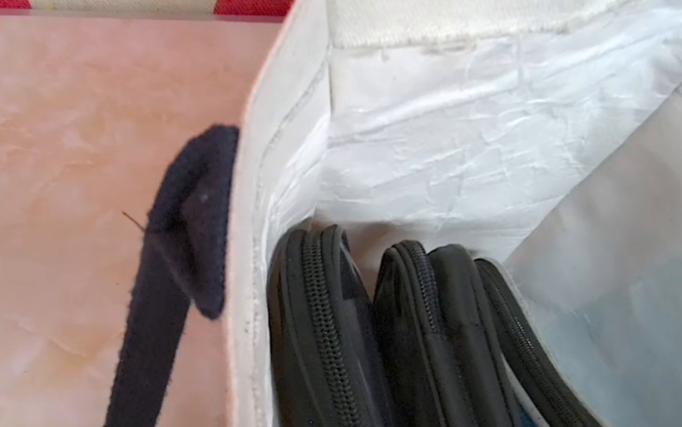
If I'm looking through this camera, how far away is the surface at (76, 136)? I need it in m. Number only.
0.372
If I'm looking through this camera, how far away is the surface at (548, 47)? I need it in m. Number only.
0.160
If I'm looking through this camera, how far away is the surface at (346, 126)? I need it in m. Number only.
0.164
